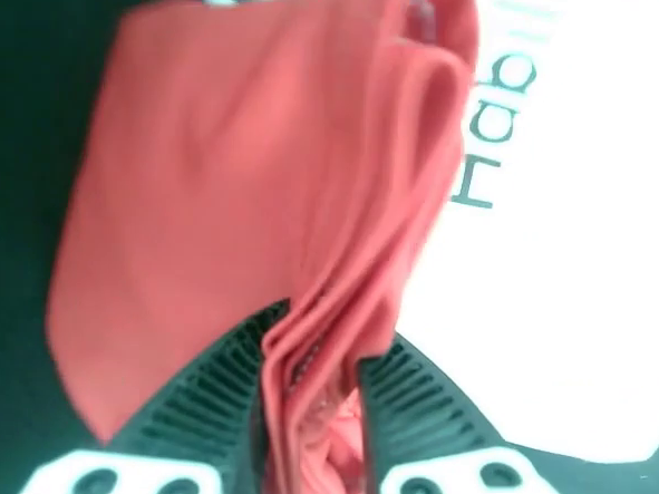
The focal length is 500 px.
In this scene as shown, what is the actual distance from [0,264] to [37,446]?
0.084m

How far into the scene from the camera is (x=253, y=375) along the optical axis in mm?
102

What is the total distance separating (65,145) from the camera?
0.691 ft

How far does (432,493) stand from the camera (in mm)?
76

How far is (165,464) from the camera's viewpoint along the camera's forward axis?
7.9 cm

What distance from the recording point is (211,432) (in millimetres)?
89

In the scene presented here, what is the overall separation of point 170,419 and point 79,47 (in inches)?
6.93

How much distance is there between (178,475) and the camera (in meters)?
0.076

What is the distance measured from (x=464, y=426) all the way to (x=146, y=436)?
0.177 feet

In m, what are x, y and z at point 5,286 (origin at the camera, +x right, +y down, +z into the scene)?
(-0.139, 0.017, 0.218)

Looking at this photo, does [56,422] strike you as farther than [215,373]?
Yes

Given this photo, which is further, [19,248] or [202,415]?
[19,248]

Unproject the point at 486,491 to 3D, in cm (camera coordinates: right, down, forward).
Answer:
(2.3, 3.6, 7.5)

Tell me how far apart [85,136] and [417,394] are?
0.180 metres

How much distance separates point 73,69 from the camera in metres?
0.206

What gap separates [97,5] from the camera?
20.2 cm

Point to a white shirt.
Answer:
[570,289]
